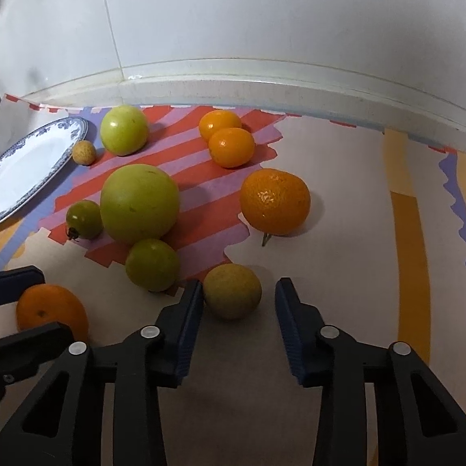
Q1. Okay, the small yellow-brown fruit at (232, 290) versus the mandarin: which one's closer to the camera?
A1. the small yellow-brown fruit

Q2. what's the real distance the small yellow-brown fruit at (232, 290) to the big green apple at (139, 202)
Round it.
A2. around 6 centimeters

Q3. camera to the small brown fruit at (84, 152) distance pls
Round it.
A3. around 20 centimeters

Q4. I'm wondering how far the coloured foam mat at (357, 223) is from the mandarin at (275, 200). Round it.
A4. around 7 centimeters

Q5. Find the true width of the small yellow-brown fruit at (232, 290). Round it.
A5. around 3 centimeters

